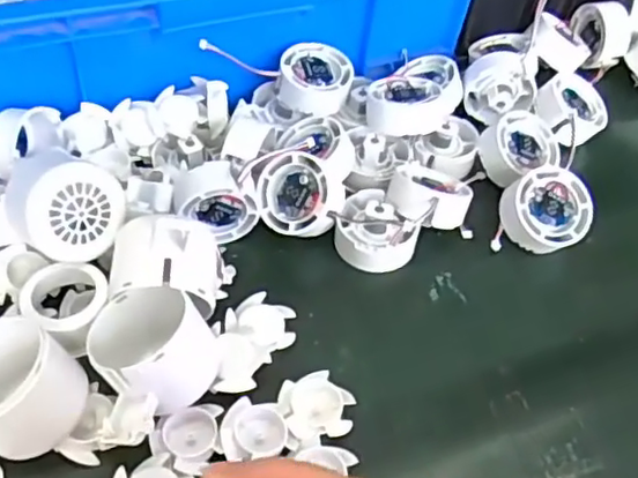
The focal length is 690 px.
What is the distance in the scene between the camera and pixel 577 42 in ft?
2.00

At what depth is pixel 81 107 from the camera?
1.541 ft

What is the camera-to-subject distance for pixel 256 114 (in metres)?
0.52

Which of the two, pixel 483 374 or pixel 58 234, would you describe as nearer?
pixel 58 234

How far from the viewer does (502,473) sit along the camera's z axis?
37.2 centimetres

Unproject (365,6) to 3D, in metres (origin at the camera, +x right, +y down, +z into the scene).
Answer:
(0.035, -0.172, 0.517)

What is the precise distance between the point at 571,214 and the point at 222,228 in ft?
0.76

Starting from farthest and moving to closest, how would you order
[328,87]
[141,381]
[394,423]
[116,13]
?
[328,87] > [116,13] > [394,423] > [141,381]

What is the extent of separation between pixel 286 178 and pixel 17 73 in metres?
0.19

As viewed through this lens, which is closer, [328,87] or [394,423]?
[394,423]

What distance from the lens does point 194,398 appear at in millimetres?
369

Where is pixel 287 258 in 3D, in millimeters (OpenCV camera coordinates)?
(-22, 13, 471)

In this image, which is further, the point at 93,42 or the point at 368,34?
the point at 368,34

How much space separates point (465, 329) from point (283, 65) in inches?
8.91

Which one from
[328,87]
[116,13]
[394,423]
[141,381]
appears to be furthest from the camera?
[328,87]

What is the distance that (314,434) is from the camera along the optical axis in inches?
14.47

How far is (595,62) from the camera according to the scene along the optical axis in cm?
60.2

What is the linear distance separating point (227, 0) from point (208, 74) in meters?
0.06

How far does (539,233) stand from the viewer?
457mm

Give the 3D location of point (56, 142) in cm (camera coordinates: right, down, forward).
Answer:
(-17.9, -6.6, 46.6)

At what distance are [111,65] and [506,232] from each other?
0.29 meters

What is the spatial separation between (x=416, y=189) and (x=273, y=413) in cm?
17.7

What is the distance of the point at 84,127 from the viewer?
46.9cm
